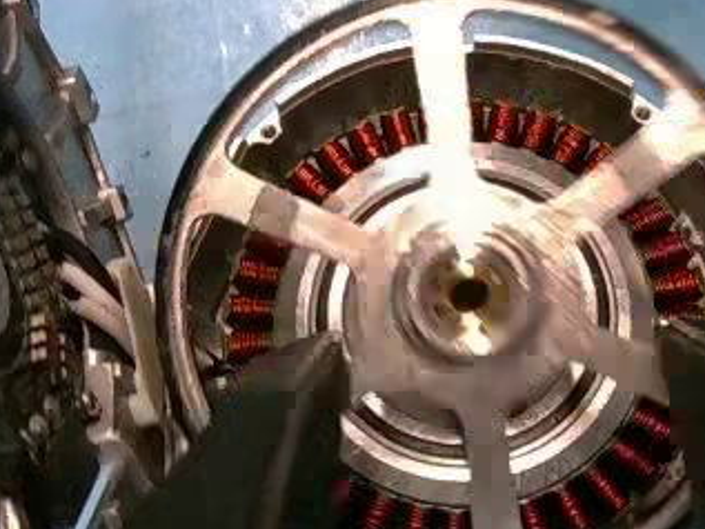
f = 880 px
How much distance separates the camera from the spoked rotor near column 465, row 285 in cm? 11.4
What's the depth to the spot at pixel column 577, row 465 in cm? 11.2
what depth is the spot at pixel column 121, row 218 at
Give it in cm. 12.1
